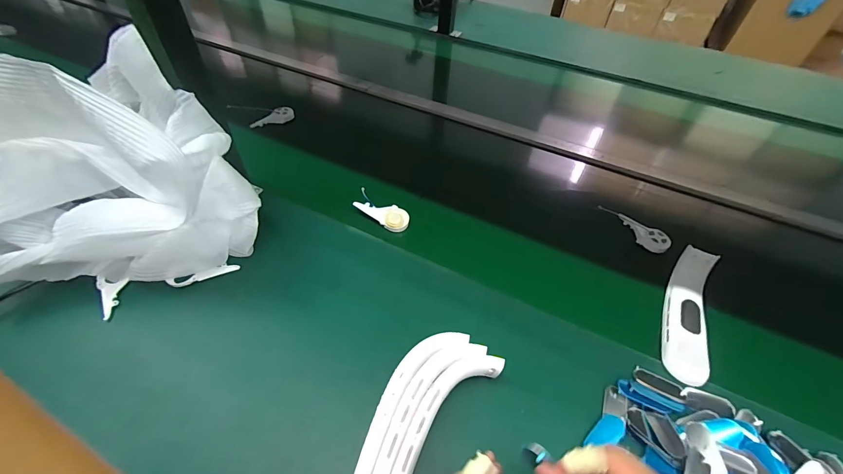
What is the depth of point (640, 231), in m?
0.622
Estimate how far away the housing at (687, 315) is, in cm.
49.3
